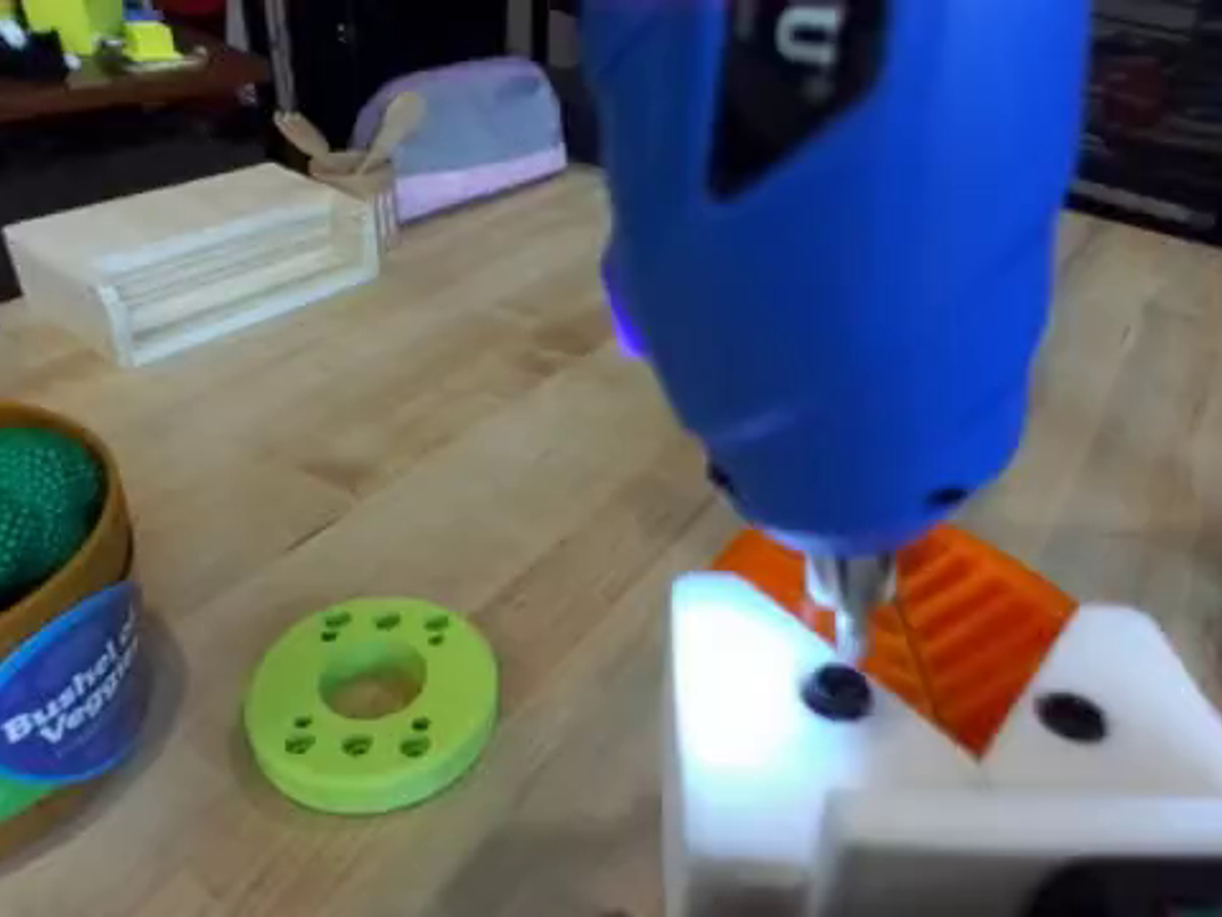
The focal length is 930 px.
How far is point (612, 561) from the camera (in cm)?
42.7
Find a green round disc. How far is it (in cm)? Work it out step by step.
Position in the image: (352, 765)
Opposite edges: (245, 706), (495, 706)
Size in the image = 495 − 245 = 250 px
Actual size ≈ 8.6 cm
Distance = focal length × actual size ÷ size in the image = 930 × 8.6 ÷ 250 = 32.0 cm
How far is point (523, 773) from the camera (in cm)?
33.3
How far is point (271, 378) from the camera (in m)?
0.532
